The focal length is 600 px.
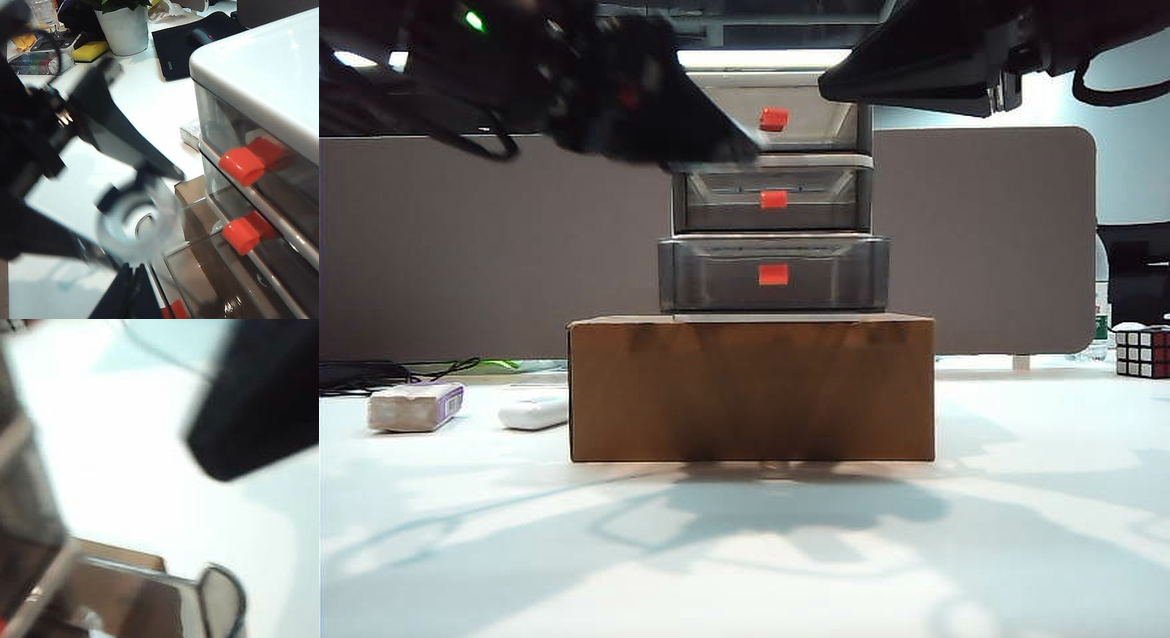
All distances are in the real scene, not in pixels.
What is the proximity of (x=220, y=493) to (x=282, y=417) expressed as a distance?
311 mm

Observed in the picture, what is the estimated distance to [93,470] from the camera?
0.466 metres

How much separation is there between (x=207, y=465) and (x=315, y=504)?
296 millimetres

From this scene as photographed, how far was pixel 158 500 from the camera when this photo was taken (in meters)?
0.425

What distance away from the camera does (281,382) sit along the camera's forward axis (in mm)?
107

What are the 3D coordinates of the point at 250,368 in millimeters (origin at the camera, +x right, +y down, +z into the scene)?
(15, -19, 109)

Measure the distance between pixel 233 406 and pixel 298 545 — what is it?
27.4cm

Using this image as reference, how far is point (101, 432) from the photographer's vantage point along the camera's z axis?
0.507 m

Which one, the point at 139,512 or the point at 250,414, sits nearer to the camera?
the point at 250,414

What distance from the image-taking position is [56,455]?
0.495 metres

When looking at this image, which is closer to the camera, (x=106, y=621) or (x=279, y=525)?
(x=106, y=621)

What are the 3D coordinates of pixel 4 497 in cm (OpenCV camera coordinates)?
(-4.6, 0.6, 17.6)

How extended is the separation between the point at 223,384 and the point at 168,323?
1.783ft

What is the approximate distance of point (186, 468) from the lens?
1.468 ft

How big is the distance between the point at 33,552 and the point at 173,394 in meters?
0.357

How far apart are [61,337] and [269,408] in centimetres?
60.0

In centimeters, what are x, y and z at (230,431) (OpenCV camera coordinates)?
(1.2, -0.8, 11.0)

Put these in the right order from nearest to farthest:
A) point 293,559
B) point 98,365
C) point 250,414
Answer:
point 250,414, point 293,559, point 98,365

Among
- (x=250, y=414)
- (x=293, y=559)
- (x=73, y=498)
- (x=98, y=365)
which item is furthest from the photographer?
(x=98, y=365)

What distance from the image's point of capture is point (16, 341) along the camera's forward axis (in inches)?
27.37

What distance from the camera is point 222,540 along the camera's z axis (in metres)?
0.384

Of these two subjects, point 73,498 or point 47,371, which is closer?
point 73,498

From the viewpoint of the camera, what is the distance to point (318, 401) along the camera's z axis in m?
0.109
